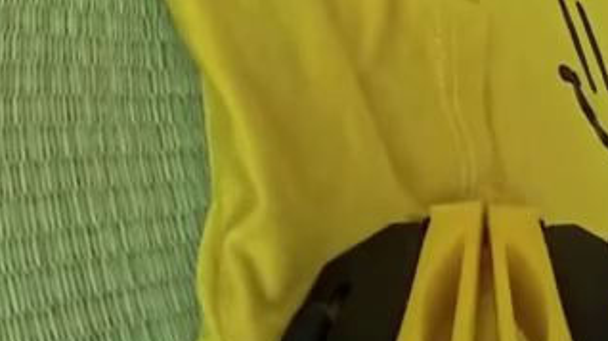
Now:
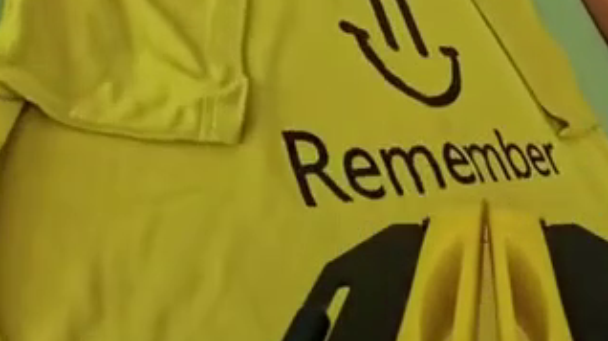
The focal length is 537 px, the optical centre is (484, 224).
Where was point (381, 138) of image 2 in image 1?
[606, 223]
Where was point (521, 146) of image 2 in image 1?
out of view
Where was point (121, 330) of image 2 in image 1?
out of view
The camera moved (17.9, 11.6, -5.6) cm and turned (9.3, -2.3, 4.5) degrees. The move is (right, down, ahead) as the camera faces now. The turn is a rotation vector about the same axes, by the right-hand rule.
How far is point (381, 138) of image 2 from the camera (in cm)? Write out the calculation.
Match in image 1: (606, 223)
Lens distortion: small
Without the rotation = (606, 223) rotated by (-9.3, 2.3, -4.5) degrees = (633, 301)
Parallax in x = 633 - 381 = 252 px
Pixels from centre = 633 - 484 = 149 px
Depth = (focal length * move right - pixels from centre * move ahead) / parallax = (537 * 17.9 - 149 * (-5.6)) / 252 = (9612.3 - (-834.4)) / 252 = 10446.7 / 252 = 41.5 cm
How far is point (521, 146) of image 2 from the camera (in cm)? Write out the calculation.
Match in image 1: out of view, so can't triangulate
Estimated depth ≈ 57.4 cm
